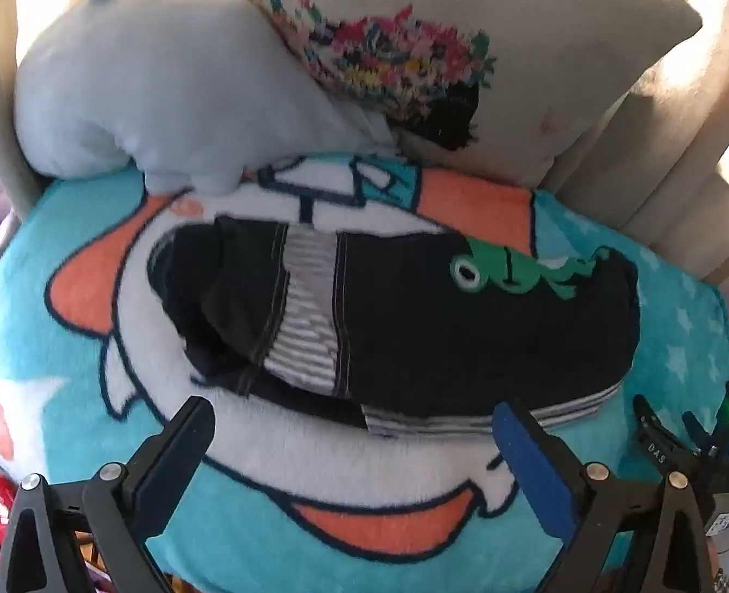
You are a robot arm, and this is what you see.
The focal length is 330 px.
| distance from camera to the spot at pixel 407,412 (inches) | 8.2 |
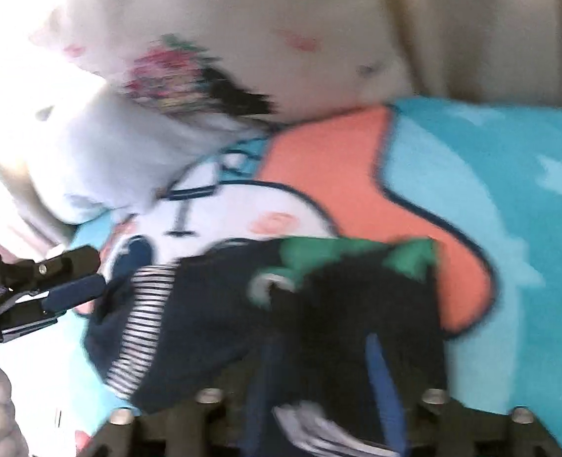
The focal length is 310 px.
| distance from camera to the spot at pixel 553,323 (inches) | 4.9 |
